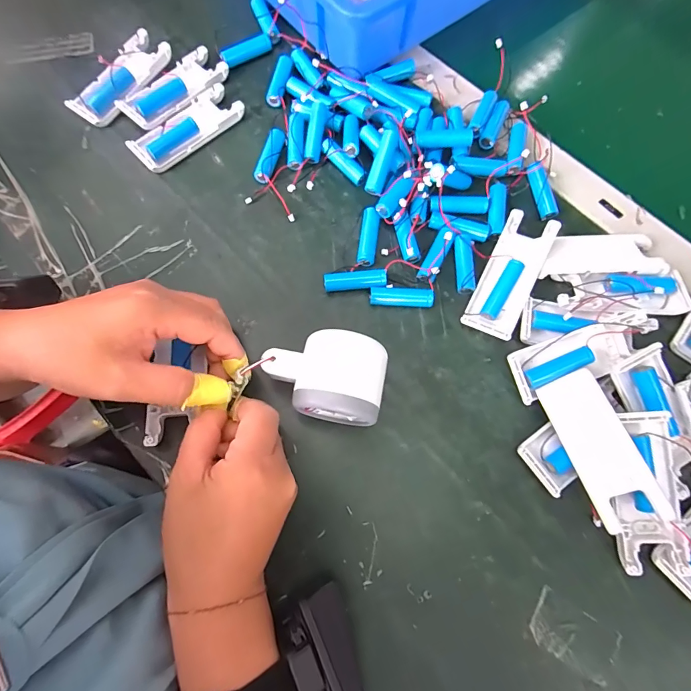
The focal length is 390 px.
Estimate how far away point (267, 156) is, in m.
0.344
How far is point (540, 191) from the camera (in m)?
0.336
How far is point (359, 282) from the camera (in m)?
0.316
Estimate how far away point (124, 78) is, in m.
0.364
